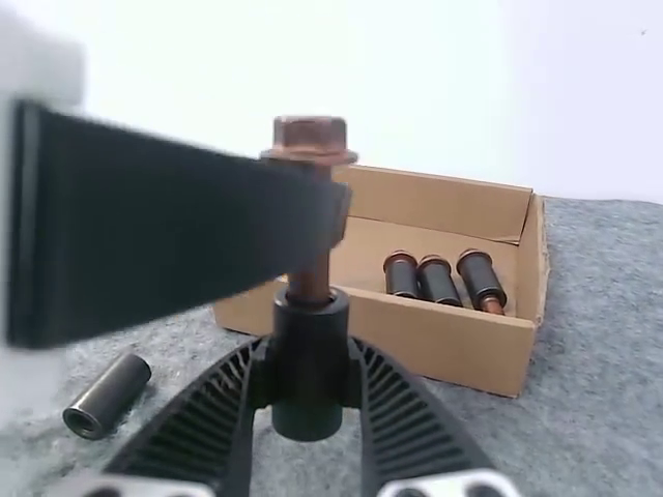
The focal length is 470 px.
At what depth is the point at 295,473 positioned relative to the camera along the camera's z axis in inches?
7.05

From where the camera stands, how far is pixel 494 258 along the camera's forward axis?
312 millimetres

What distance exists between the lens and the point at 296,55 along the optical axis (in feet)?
1.32

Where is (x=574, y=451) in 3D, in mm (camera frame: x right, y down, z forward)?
(91, 79, 183)

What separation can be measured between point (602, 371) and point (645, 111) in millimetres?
229

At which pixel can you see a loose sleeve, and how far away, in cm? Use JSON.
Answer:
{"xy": [107, 396], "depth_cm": 20.1}

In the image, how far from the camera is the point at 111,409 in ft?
0.66

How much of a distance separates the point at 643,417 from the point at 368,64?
31.4cm

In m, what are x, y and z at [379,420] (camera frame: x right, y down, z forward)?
(0.008, 0.034, 0.093)

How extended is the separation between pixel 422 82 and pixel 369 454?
0.35 metres

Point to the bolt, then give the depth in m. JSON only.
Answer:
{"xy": [309, 274], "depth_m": 0.109}

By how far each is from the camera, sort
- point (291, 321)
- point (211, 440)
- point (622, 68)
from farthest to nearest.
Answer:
point (622, 68) → point (291, 321) → point (211, 440)

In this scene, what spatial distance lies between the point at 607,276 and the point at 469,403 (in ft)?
0.47

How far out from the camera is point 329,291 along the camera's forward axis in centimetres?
11.7

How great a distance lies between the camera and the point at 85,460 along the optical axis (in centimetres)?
18.7

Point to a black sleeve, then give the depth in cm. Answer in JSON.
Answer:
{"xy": [309, 362], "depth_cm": 11.2}

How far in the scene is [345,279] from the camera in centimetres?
29.5

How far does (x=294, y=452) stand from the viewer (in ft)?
0.61

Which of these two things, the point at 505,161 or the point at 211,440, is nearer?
the point at 211,440

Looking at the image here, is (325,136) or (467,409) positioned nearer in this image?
(325,136)
